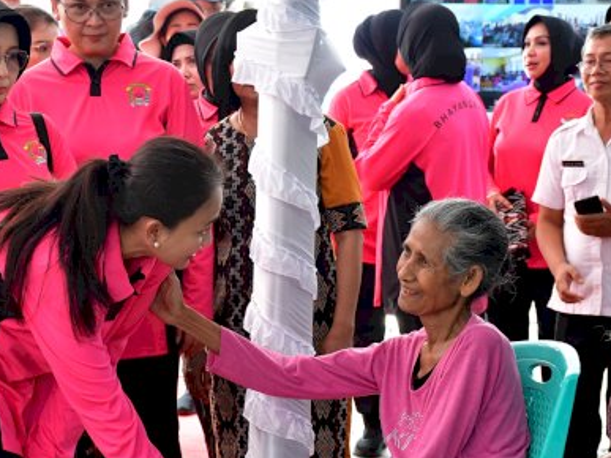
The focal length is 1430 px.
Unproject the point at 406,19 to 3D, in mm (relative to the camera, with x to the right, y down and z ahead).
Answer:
(361, -748, 5160)

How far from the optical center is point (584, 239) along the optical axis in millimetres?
4043

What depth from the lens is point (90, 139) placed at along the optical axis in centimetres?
332

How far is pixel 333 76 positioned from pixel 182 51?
2471 mm

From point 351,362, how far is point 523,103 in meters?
2.32

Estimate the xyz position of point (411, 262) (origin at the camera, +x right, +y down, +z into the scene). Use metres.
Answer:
(0.20, 0.06, 2.68)

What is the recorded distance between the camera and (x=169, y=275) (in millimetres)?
2660

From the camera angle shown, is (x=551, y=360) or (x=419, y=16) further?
(x=419, y=16)

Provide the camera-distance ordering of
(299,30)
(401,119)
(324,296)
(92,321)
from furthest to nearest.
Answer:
(401,119)
(324,296)
(299,30)
(92,321)

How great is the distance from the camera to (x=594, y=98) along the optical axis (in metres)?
4.11

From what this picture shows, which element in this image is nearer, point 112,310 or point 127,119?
point 112,310

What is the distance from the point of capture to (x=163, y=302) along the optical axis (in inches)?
106

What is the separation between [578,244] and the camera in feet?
13.3

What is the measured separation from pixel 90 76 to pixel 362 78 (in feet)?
8.06

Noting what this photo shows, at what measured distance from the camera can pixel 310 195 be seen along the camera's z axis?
2945 mm

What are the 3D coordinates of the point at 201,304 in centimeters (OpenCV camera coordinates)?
(-25, 18, 347)

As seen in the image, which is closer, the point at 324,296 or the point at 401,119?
the point at 324,296

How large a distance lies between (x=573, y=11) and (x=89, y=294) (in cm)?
467

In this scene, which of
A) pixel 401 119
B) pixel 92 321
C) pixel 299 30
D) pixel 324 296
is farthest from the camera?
pixel 401 119

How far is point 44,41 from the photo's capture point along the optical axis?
4546mm

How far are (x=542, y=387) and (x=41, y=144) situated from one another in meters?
1.17

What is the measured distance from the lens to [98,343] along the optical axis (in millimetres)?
2320

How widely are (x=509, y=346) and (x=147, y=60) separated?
1251 mm
